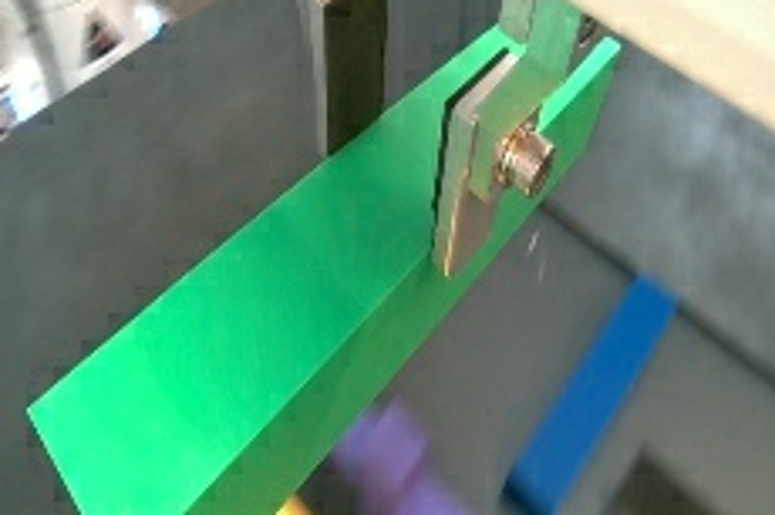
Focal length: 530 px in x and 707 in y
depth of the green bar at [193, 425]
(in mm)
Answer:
About 126 mm
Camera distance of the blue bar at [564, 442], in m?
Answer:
About 0.387 m
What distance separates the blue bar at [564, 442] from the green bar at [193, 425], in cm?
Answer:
About 32.6 cm
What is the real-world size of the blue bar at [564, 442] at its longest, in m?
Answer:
About 0.197 m
